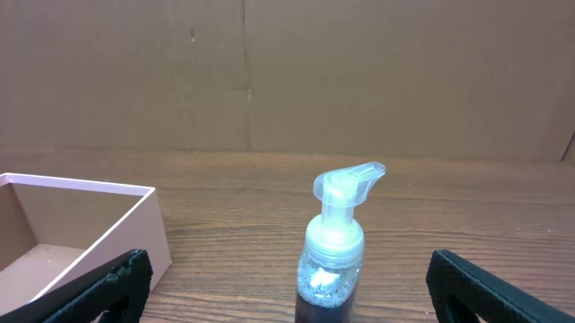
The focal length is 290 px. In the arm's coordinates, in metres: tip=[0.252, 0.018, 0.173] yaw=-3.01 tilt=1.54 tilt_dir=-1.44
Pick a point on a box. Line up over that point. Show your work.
Box: pixel (75, 221)
Where the gripper would land: below the image
Gap right in the image ≈ -0.251 m
Gap up in the image ≈ 0.206 m
Image right, in the arm's axes = (cos(yaw), sin(yaw)) = (cos(-3.01), sin(-3.01)) = (-0.991, -0.131)
Image up, in the arm's axes = (-sin(yaw), cos(yaw)) = (0.131, -0.991)
Move = gap right · image right + gap up · image up = -0.251 · (-0.991, -0.131) + 0.206 · (0.131, -0.991) = (0.276, -0.171) m
Target = tip + move = (0.252, 0.018) + (0.276, -0.171) = (0.528, -0.153) m
Distance to move = √(0.276² + (-0.171)²) = 0.325 m
Lined up already (within 0.02 m)? 0.325 ≥ 0.02, so no
